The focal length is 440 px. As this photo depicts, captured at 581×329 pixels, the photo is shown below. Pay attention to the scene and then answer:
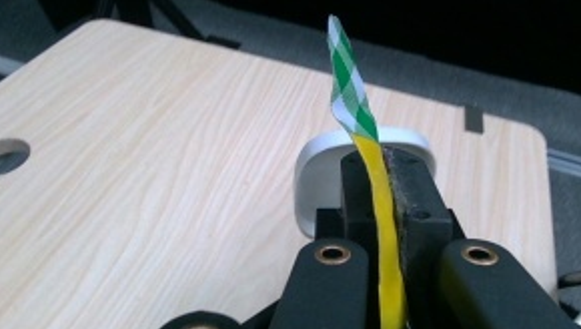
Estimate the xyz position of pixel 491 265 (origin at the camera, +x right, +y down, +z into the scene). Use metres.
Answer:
(0.032, 0.016, 0.066)

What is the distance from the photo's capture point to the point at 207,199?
0.408m

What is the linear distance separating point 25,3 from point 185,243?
6.809ft

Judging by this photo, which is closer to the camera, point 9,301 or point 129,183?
point 9,301

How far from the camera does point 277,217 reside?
39.6 centimetres

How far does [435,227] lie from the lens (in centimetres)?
7.8

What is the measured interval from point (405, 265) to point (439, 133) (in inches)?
16.74

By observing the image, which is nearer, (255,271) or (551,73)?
(255,271)

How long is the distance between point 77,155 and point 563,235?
1230mm

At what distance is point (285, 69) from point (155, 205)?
0.242 metres

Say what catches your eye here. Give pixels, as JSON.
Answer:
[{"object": "bag", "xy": [347, 97]}]

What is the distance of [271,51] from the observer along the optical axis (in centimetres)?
169.6

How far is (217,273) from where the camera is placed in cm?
35.8

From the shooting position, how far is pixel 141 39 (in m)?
0.584

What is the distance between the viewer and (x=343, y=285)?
0.065 metres

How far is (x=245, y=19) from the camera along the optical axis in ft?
6.044

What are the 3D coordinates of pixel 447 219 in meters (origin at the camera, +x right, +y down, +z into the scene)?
(0.029, 0.010, 0.078)

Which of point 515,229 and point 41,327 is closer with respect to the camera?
point 41,327
